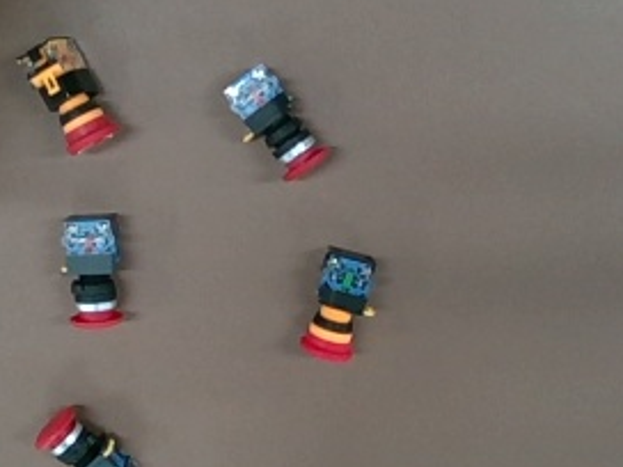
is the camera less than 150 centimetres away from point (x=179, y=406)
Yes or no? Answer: Yes.
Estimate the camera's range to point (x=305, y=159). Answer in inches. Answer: 23.9 inches.
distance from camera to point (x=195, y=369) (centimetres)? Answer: 65.6 centimetres.
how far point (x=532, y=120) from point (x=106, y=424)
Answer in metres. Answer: 0.381 metres.
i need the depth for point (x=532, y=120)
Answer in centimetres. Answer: 62.9 centimetres.
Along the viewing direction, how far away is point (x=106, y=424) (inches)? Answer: 26.1 inches.
